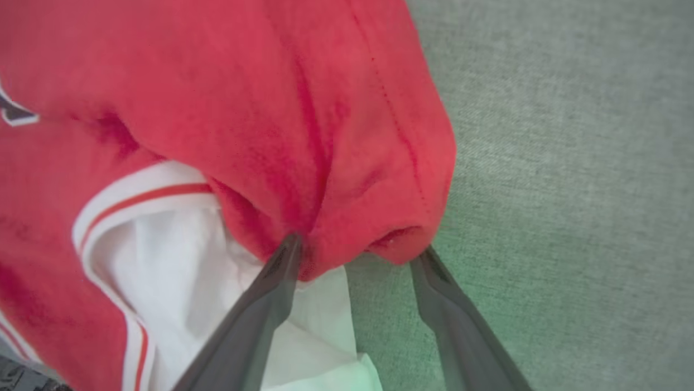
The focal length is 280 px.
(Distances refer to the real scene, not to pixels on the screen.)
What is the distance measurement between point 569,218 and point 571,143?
27 mm

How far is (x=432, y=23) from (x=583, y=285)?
0.362ft

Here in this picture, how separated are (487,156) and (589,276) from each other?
0.057m

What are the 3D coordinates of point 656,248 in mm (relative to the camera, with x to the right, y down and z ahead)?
(113, 19, 95)

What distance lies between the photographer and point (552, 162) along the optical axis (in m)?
0.097

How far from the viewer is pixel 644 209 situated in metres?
0.094

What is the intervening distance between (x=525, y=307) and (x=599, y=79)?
3.45 inches

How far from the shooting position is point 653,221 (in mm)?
94

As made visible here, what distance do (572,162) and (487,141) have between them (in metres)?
0.031

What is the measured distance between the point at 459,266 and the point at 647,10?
119 mm

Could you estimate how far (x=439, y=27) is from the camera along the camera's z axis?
10.1 centimetres

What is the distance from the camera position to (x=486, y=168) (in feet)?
0.327

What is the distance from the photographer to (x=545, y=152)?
98mm

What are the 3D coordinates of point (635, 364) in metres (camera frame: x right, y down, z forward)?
(0.108, 0.064, 0.097)

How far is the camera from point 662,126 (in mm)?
94

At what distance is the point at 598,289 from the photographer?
0.097 m

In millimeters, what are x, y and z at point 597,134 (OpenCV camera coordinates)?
(90, -22, 96)

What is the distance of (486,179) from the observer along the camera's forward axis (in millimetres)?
100
